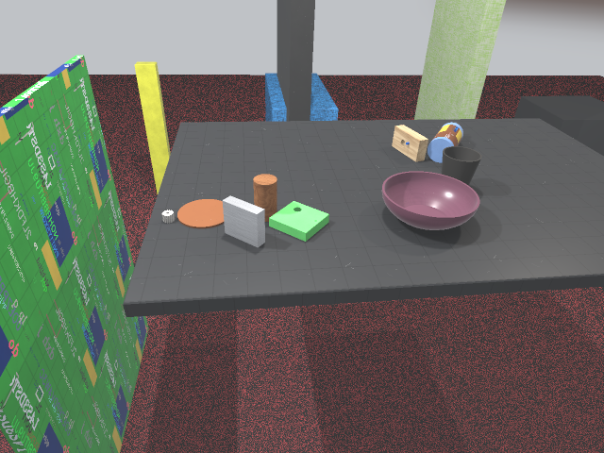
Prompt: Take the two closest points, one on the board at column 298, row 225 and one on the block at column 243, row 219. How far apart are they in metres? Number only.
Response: 0.044

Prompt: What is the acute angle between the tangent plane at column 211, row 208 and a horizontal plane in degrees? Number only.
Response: 0

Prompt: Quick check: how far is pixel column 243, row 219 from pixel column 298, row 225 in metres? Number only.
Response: 0.104

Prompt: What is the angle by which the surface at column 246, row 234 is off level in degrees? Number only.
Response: 90

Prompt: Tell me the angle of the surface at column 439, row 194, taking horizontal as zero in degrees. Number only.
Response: 44

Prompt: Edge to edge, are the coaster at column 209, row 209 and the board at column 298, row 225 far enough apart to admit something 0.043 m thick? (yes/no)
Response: Yes.

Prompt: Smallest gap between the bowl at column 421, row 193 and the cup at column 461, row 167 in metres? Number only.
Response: 0.029

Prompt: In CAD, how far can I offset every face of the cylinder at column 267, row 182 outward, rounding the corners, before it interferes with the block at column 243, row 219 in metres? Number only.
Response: 0.048

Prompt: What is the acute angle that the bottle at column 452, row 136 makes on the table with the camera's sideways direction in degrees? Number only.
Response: 62

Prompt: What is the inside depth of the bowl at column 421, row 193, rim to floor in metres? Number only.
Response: 0.054

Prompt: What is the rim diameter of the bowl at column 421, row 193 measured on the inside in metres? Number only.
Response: 0.174

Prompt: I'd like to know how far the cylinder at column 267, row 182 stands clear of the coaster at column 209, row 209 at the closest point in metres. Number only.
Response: 0.045

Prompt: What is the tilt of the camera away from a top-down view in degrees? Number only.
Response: 56

